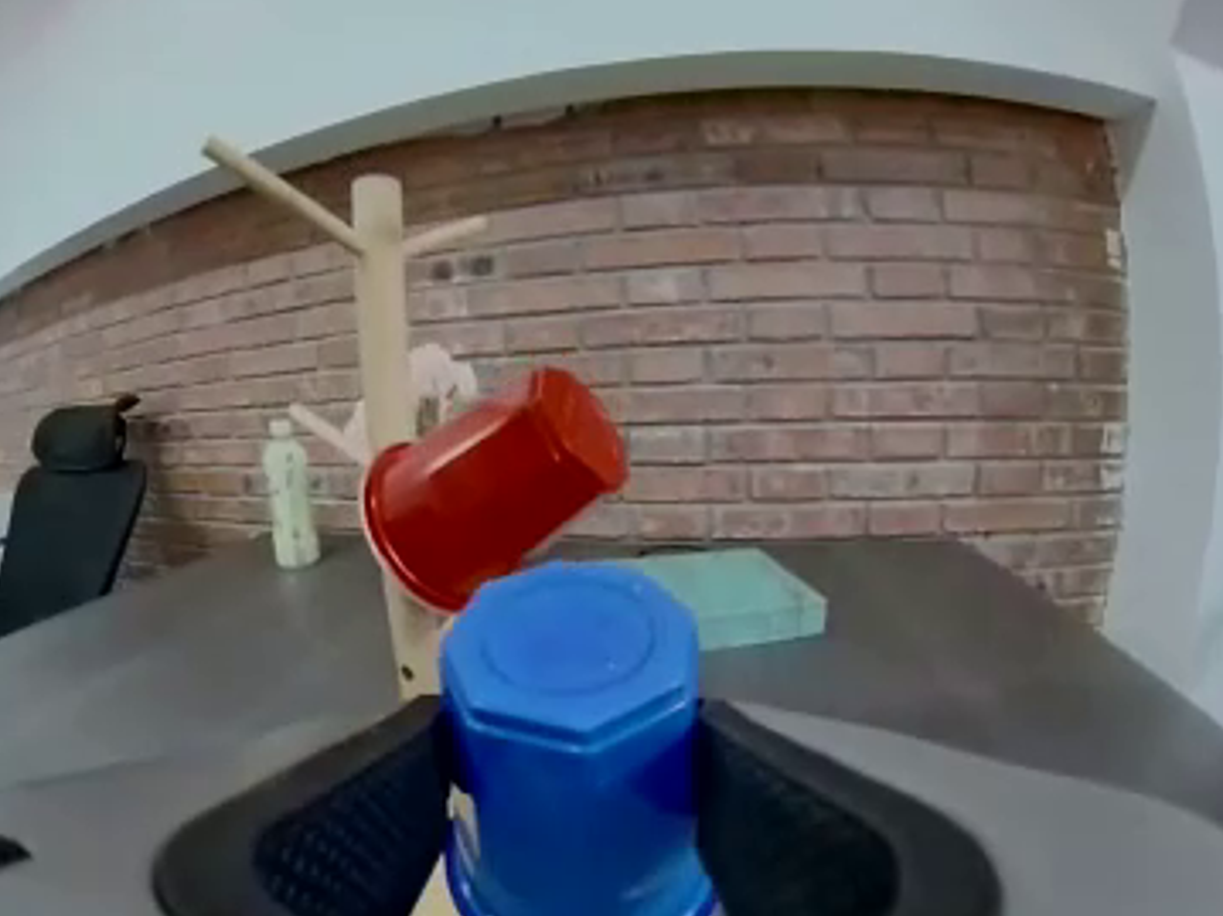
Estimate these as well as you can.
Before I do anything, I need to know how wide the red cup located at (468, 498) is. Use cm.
Somewhere near 5.0 centimetres.
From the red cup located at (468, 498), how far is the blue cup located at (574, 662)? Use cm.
roughly 7.6 centimetres
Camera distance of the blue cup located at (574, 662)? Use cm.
I'd estimate 9.7 centimetres.
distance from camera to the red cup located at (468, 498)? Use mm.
It's about 161 millimetres away.
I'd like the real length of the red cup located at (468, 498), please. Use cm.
Around 9.0 centimetres, longest side.
